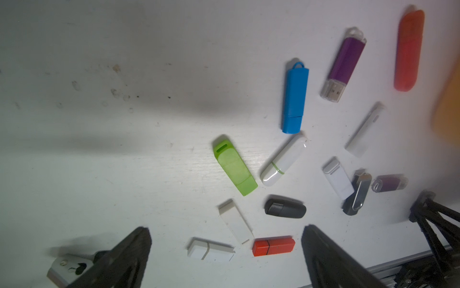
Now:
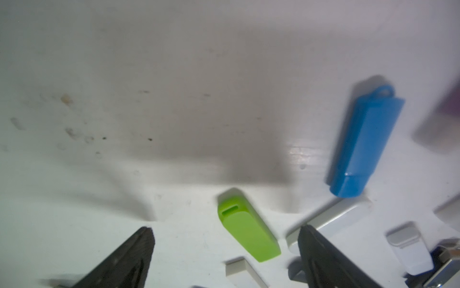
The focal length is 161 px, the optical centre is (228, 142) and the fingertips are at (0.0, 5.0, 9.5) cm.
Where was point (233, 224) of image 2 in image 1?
[224, 161]
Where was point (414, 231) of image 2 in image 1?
[336, 161]
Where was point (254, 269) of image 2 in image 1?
[240, 212]
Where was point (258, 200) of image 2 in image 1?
[239, 144]
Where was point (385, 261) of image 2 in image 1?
[327, 194]
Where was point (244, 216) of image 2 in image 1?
[231, 152]
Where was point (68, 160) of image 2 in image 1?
[107, 115]
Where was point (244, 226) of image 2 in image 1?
[232, 161]
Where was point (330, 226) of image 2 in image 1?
[286, 158]
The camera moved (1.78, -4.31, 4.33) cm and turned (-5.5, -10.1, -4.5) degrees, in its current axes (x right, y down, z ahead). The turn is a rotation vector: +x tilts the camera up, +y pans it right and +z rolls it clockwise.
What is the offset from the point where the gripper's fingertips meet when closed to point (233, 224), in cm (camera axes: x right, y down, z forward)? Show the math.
In image 1: (224, 161)
Lens distortion: small
Without the rotation = (224, 161) rotated by (5.5, 10.1, 4.5) degrees = (252, 146)
Parallax in y = 146 - 224 = -78 px
Pixels from centre = 146 - 142 = 4 px
Depth = (focal length * move down - pixels from centre * move ahead) / parallax = (161 * (-4.31) - 4 * 4.33) / (-78) = (-693.91 - 17.32) / (-78) = -711.23 / (-78) = 9.1 cm
Right of the camera: about 0.3 cm
Down from the camera: about 4.4 cm
From the fingertips = (right, down, depth) - fingertips = (0.3, 4.4, 9.1) - (0.0, 5.0, 9.5) = (0.3, -0.6, -0.4) cm
Between the fingers? yes
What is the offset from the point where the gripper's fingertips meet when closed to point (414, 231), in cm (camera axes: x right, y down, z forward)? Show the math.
In image 1: (336, 161)
Lens distortion: small
Without the rotation = (336, 161) rotated by (5.5, 10.1, 4.5) degrees = (380, 158)
Parallax in y = 158 - 231 = -73 px
Pixels from centre = 158 - 142 = 16 px
Depth = (focal length * move down - pixels from centre * move ahead) / parallax = (161 * (-4.31) - 16 * 4.33) / (-73) = (-693.91 - 69.28) / (-73) = -763.19 / (-73) = 10.5 cm
Right of the camera: about 12.2 cm
Down from the camera: about 5.4 cm
From the fingertips = (right, down, depth) - fingertips = (12.2, 5.4, 10.5) - (0.0, 5.0, 9.5) = (12.2, 0.4, 1.0) cm
Between the fingers? no
